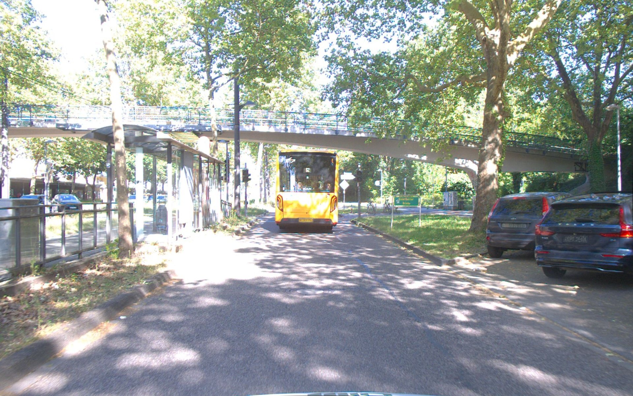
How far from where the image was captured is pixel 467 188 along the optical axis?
224ft

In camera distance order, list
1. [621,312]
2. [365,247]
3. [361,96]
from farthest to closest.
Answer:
[361,96] → [365,247] → [621,312]

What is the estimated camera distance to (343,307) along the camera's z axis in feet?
24.0

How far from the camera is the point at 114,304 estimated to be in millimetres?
6721

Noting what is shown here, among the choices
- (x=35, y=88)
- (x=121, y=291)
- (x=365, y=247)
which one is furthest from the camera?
(x=35, y=88)

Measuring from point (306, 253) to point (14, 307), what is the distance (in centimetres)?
841

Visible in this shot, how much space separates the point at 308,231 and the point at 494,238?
10555 mm

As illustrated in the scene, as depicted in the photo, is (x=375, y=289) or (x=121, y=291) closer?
(x=121, y=291)

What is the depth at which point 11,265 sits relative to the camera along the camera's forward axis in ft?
23.7

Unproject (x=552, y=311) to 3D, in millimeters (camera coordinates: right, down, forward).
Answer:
(3031, 1451, 6986)

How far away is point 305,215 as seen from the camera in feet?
68.2

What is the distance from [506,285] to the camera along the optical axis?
8922 mm

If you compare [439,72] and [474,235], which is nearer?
[474,235]

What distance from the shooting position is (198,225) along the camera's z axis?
16262 mm

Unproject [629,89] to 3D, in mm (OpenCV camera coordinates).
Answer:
(17902, -5847, 30974)

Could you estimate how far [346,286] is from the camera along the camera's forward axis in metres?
8.89

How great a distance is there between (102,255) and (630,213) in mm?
9145

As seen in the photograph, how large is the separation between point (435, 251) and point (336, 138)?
2389 cm

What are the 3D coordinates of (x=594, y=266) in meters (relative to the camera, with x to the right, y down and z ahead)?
(4.28, 1.07, 8.34)

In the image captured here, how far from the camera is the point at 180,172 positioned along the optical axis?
14030mm

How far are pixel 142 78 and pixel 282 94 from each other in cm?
1231

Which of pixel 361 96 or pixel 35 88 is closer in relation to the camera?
pixel 361 96

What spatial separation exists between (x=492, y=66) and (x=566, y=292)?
30.0ft
